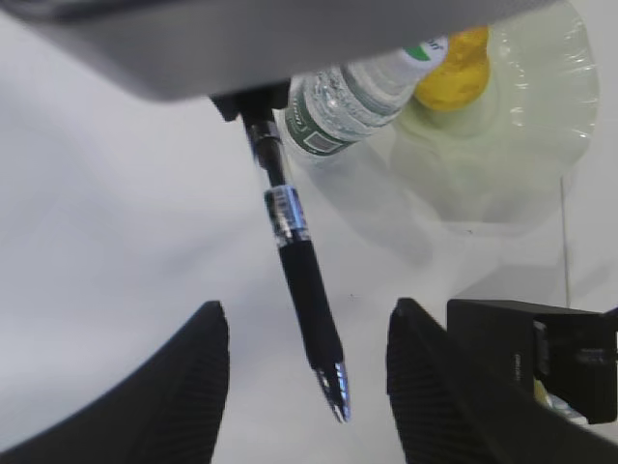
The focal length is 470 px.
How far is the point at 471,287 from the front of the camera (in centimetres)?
43.1

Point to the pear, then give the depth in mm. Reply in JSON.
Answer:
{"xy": [456, 78], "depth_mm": 380}

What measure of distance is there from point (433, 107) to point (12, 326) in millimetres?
359

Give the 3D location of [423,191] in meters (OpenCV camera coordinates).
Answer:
(0.101, -0.020, 0.427)

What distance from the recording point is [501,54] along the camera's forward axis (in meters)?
0.461

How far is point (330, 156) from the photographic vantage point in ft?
1.232

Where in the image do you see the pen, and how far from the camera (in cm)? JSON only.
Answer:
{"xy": [299, 260], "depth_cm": 16.4}

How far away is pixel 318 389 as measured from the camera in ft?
1.243

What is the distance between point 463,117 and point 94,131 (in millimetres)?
318

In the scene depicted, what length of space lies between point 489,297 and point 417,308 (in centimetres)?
36.1

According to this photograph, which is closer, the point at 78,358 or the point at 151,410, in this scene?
the point at 151,410

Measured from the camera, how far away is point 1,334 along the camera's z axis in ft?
1.050

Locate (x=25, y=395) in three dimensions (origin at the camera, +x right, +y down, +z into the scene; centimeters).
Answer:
(-19.2, 12.2, 32.0)

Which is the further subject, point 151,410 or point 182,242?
point 182,242

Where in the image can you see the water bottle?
(353, 96)

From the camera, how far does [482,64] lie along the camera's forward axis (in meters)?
0.382

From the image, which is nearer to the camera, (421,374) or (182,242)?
(421,374)

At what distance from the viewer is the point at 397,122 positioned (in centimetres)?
42.4

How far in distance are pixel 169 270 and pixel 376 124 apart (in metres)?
0.187

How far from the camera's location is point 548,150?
0.427 m
